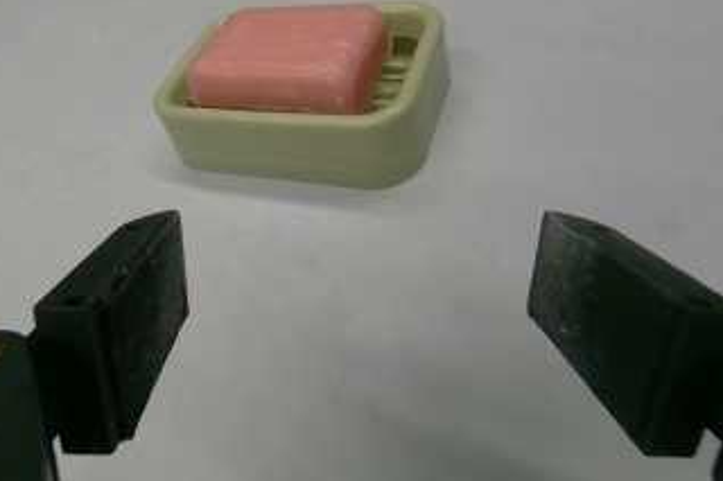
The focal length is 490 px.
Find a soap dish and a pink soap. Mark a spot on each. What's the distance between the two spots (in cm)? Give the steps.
Soap dish: at (355, 150), depth ≈ 18.7 cm
Pink soap: at (290, 59), depth ≈ 19.5 cm
Gap in the image plane ≈ 4.5 cm
Depth gap = 19.5 - 18.7 = 0.8 cm
Straight-line distance = sqrt(gap in the image plane^2 + depth gap^2) = sqrt(4.5^2 + 0.8^2) = 4.6 cm
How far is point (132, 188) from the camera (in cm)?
24.0
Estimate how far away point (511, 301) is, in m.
0.158
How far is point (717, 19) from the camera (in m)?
0.214
